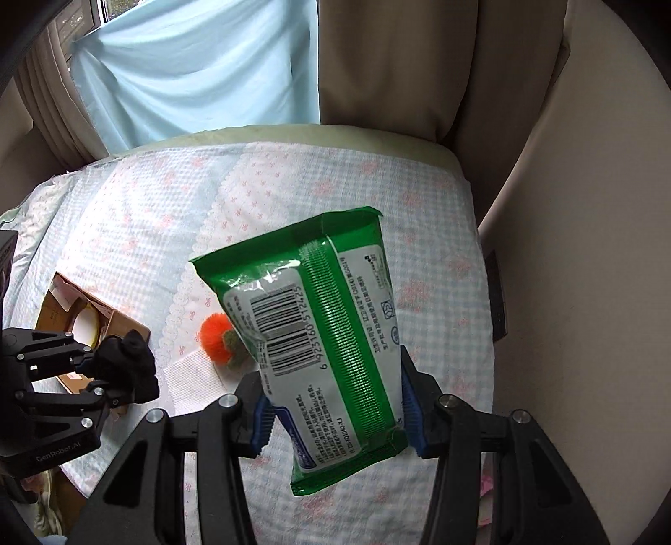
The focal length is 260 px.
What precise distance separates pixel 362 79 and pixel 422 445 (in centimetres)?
69.1

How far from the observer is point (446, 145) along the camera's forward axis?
596 mm

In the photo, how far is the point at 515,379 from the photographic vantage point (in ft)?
1.442

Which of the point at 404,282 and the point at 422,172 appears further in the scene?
the point at 422,172

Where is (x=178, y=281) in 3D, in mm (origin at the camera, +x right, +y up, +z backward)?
(-292, 11, -410)

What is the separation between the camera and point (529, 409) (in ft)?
1.179

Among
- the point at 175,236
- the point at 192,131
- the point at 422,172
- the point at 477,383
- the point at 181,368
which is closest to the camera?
the point at 477,383

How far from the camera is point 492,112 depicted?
427mm

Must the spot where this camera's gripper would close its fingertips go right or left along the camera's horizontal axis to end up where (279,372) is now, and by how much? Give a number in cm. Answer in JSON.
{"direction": "left", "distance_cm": 2.1}

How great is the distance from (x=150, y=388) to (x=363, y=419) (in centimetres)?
14.2

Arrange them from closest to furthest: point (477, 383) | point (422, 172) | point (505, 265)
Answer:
point (477, 383), point (422, 172), point (505, 265)

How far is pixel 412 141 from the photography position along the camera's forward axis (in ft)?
1.896

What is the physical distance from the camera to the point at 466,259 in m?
0.407

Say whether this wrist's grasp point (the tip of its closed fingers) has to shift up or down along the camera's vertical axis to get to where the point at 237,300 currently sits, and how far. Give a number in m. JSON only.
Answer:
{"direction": "up", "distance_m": 0.032}

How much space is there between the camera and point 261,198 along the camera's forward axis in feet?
1.574

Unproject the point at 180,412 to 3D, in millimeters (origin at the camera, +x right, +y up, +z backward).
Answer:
(-238, -191, -305)

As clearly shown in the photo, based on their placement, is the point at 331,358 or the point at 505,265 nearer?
the point at 331,358

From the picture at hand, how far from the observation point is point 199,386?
12.98 inches

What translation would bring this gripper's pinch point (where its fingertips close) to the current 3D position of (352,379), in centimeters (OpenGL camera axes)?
(0.5, 0.4, 4.2)

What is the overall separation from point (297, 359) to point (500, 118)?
27.13 inches

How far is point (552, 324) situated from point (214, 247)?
0.661m

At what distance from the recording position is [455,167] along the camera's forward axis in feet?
1.783

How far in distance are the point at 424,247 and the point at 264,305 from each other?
0.386m

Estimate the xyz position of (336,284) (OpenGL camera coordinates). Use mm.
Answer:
(0, 1, -92)

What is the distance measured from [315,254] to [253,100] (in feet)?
3.219

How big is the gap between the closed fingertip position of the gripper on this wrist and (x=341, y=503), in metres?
0.279

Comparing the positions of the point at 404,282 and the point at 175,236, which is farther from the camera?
the point at 175,236
